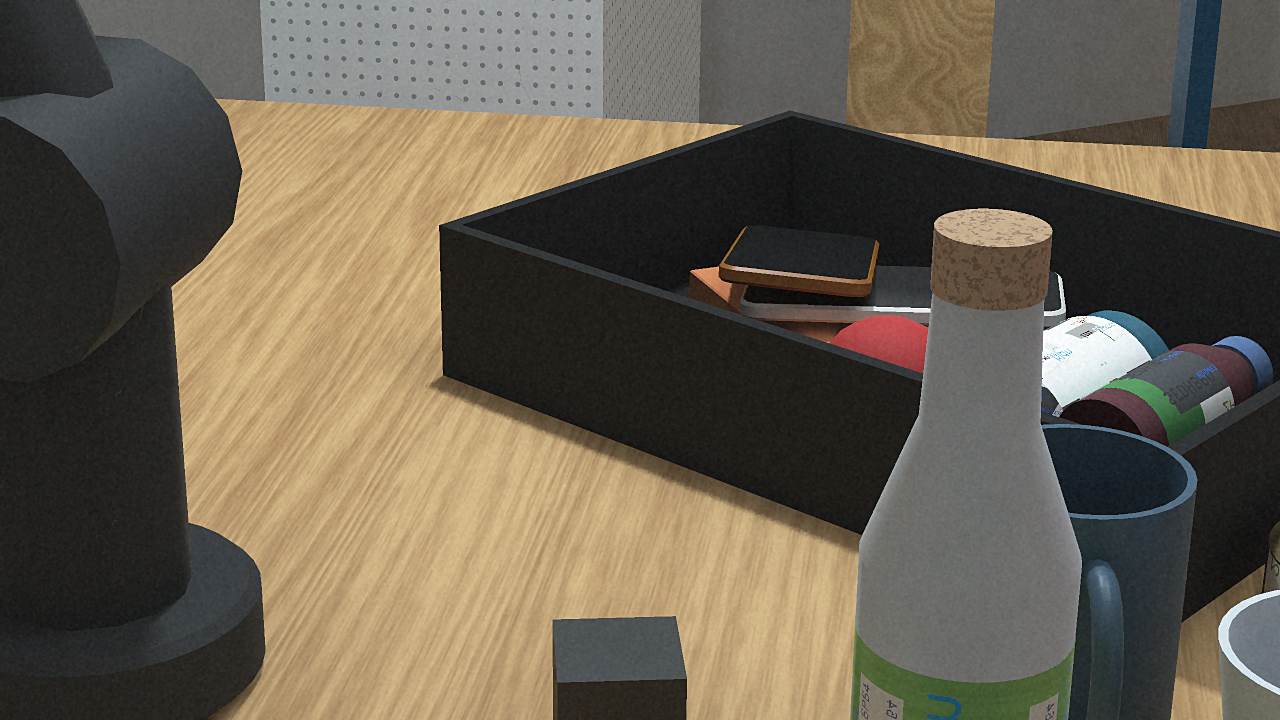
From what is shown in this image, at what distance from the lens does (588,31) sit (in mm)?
2143

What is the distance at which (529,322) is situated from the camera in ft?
3.412

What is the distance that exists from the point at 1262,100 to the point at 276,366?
3.970m

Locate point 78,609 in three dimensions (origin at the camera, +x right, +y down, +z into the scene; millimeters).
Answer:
(-192, 85, 787)

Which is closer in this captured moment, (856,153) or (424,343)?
(424,343)

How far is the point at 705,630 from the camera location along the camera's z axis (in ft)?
2.840

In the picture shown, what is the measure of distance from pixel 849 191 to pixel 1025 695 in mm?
636

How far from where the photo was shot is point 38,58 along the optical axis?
72.9cm

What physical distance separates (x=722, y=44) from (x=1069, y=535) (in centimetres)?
354.9

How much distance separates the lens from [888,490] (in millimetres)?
617

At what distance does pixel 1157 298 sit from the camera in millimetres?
1112

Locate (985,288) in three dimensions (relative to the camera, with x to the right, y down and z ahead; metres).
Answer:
(0.087, -0.018, 0.580)

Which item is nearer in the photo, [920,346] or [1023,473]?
[1023,473]

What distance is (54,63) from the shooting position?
0.732m

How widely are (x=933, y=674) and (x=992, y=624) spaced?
0.071ft

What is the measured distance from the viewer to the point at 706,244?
47.50 inches

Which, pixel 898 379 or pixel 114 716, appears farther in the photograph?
pixel 898 379

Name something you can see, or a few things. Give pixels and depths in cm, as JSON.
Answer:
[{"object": "bottle", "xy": [973, 504], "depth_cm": 59.6}]
